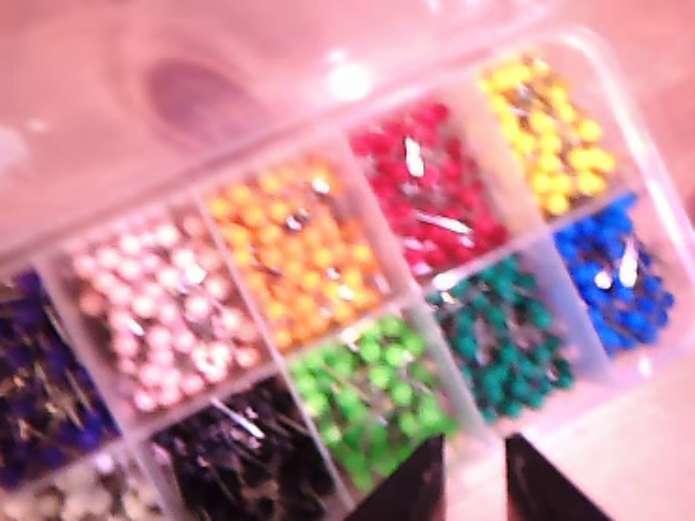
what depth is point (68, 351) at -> Roughly 14.2 centimetres.
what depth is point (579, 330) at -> Roughly 14.8 centimetres.
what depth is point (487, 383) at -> Roughly 14.8 centimetres.
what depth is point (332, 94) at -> Roughly 15.6 centimetres.
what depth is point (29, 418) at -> Roughly 14.1 centimetres.
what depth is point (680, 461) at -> Roughly 16.5 centimetres.
